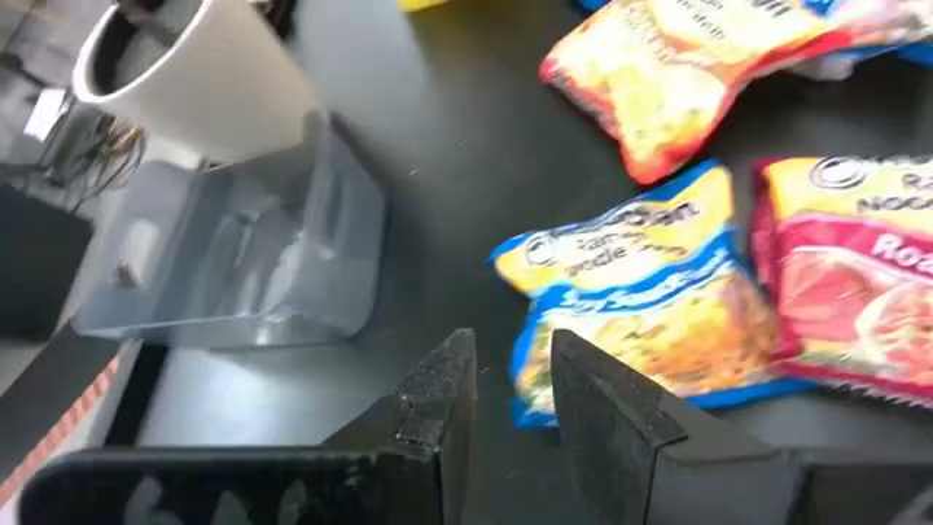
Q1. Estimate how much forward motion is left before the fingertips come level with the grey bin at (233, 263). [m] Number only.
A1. 0.278

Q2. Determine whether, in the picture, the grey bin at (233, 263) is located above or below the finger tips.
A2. above

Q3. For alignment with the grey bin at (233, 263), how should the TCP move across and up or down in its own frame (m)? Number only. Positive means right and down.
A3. -0.212, 0.078

